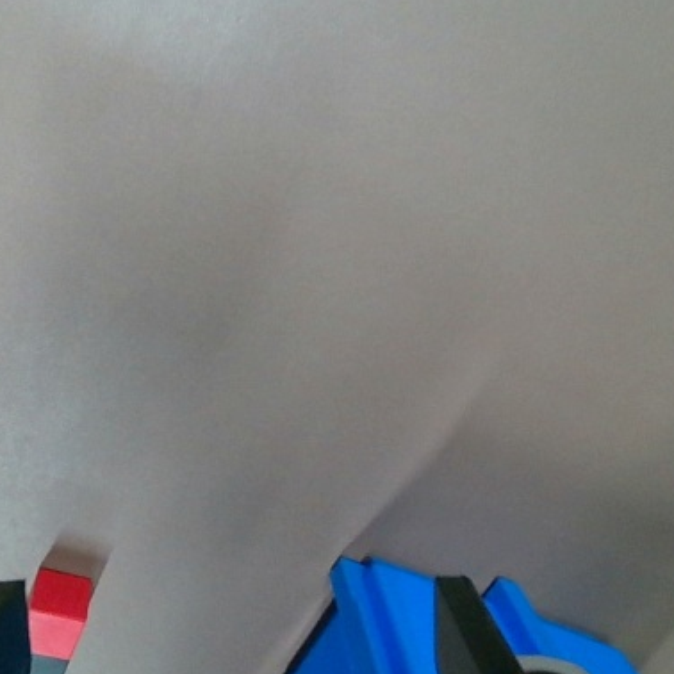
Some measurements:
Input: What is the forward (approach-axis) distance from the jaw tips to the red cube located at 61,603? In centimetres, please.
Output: 24.2 centimetres forward.
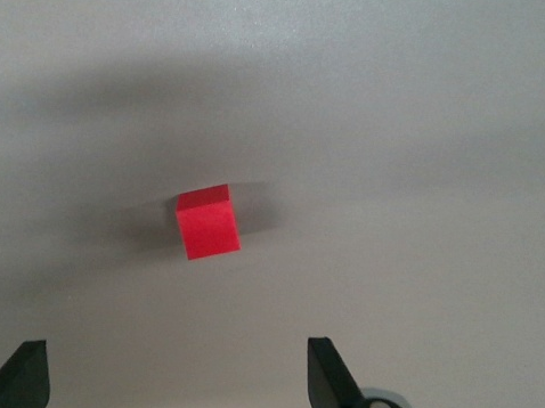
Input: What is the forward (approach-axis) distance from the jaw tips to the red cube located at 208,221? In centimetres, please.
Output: 11.9 centimetres forward.
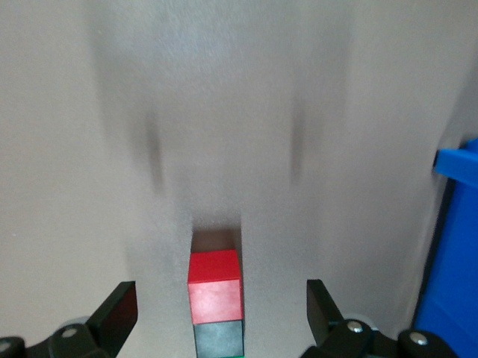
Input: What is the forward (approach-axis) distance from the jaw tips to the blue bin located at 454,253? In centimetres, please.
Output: 4.2 centimetres forward.
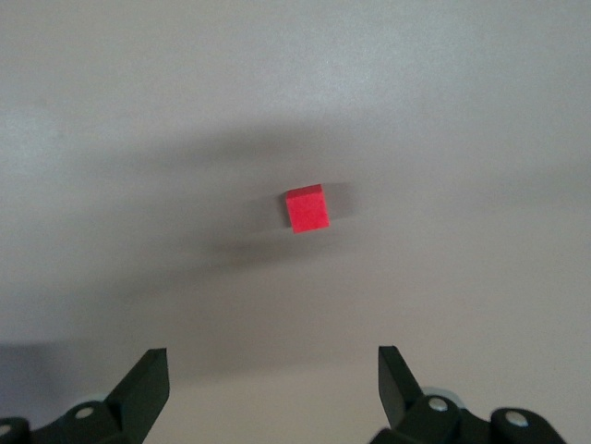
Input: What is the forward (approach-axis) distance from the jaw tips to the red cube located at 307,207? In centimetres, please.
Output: 17.9 centimetres forward.
